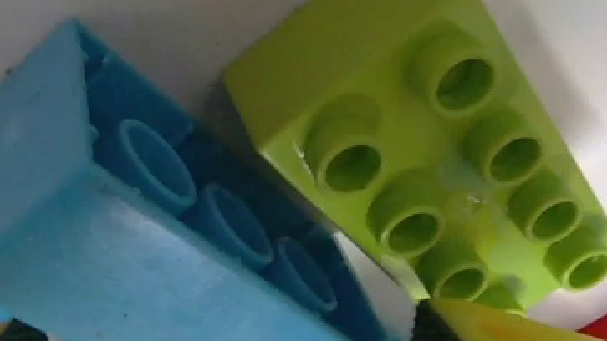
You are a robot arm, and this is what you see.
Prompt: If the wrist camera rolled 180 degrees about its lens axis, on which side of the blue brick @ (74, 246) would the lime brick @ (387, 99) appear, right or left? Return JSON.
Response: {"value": "left"}

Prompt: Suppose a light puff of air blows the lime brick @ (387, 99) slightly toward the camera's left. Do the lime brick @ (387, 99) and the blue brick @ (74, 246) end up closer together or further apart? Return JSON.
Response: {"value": "closer together"}

